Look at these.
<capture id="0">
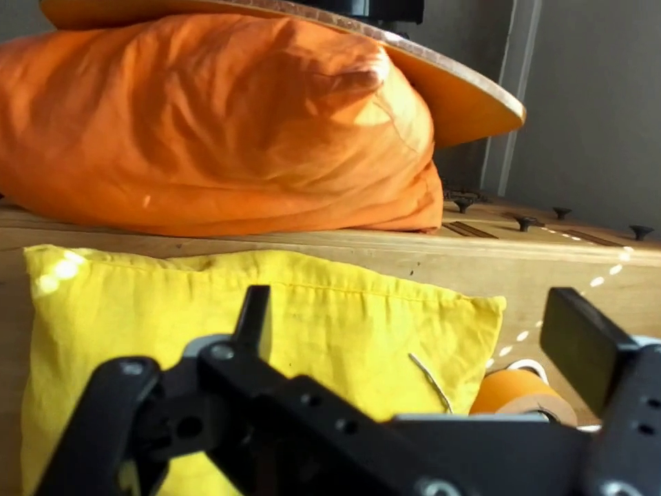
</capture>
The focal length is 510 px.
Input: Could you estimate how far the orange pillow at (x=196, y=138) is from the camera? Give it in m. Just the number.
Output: 0.339
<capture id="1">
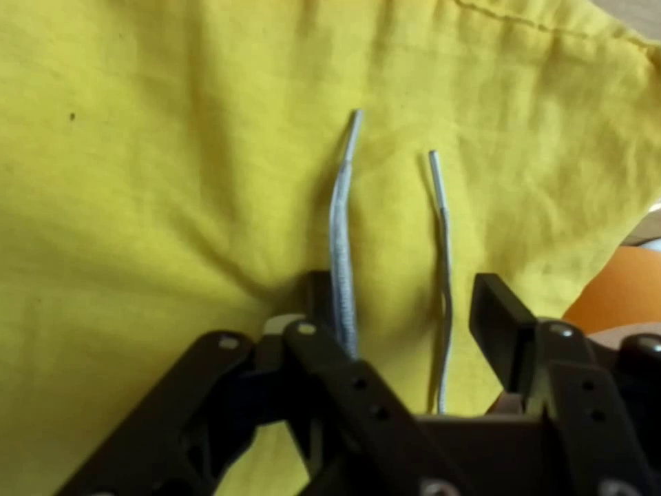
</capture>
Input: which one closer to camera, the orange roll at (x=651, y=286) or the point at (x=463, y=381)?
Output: point at (x=463, y=381)
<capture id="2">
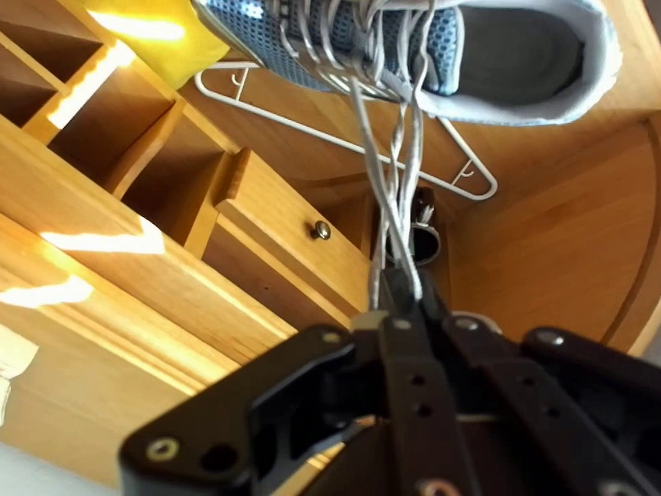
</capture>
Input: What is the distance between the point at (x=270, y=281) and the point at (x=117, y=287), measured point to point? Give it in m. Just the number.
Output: 0.208
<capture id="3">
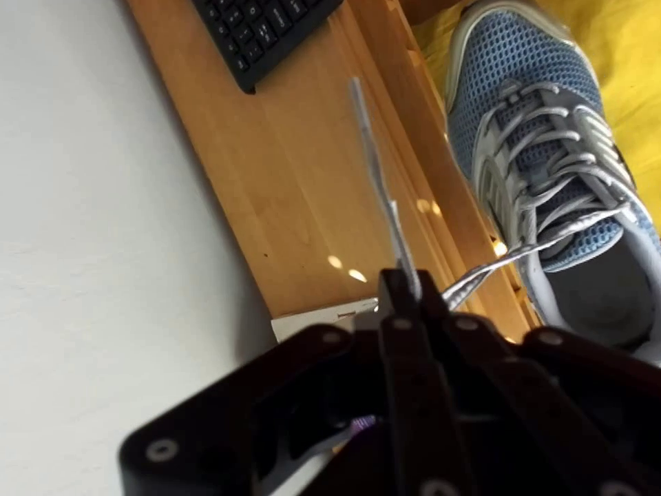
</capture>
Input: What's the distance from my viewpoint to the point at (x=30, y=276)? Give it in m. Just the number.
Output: 0.426
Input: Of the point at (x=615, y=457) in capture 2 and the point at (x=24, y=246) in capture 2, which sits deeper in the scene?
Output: point at (x=24, y=246) in capture 2
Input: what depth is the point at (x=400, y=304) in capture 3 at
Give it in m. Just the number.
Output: 0.141
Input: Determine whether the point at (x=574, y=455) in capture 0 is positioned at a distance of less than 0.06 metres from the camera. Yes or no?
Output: No.
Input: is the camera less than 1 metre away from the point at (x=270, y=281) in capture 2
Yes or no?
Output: Yes.
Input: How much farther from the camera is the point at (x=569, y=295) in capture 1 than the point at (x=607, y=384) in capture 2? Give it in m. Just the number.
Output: 0.077
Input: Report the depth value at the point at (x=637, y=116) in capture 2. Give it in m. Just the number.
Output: 0.601
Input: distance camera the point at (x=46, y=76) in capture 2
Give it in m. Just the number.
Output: 0.364
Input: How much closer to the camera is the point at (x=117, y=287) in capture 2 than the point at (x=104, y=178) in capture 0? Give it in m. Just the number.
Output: 0.060
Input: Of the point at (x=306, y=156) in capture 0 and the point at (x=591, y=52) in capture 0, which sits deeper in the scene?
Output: point at (x=591, y=52) in capture 0
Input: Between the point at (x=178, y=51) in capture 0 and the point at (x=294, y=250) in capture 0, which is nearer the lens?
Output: point at (x=178, y=51) in capture 0
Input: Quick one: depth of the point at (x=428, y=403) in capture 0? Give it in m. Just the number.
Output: 0.479
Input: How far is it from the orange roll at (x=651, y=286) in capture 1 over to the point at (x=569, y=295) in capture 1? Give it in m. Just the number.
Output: 0.056
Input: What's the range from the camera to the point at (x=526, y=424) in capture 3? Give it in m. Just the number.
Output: 0.087
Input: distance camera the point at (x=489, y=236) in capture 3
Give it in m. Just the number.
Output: 0.479
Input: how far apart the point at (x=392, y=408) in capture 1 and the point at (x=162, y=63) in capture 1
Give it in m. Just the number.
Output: 0.117
